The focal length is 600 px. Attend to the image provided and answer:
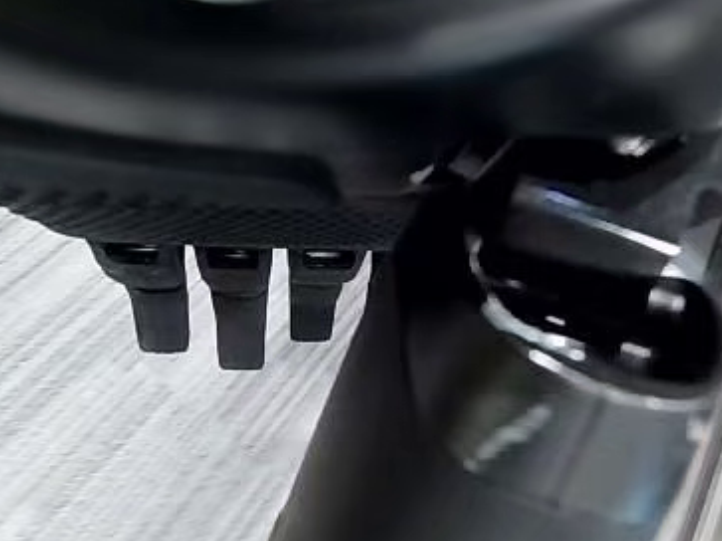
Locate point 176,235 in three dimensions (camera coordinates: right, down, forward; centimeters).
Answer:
(-2.8, -0.5, 9.0)

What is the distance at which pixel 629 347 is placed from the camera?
67 millimetres

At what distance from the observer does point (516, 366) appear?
6.1 centimetres

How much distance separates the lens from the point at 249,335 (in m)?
0.181

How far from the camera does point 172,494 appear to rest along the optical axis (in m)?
0.567

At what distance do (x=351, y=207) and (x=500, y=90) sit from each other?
2.6 centimetres

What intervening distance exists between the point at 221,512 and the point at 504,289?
23.13 inches

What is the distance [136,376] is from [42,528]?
0.160m

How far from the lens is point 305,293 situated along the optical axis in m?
0.152

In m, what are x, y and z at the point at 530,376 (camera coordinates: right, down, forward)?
(0.017, 0.011, 0.061)

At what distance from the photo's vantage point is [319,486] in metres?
0.078

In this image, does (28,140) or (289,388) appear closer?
(28,140)

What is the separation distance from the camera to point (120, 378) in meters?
0.592

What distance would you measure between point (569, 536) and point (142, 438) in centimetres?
58.5

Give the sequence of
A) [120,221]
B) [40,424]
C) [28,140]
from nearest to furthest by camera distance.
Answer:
1. [28,140]
2. [120,221]
3. [40,424]

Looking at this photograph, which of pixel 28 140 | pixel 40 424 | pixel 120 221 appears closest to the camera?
pixel 28 140

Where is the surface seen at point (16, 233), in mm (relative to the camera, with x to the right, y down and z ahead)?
(-356, -37, 613)

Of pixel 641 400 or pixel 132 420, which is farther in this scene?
pixel 132 420

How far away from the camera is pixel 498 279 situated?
6.7 centimetres

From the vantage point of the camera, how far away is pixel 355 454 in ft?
0.235

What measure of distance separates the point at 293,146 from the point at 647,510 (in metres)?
0.052

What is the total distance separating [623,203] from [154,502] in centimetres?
58.9

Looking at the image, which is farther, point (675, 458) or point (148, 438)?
point (148, 438)
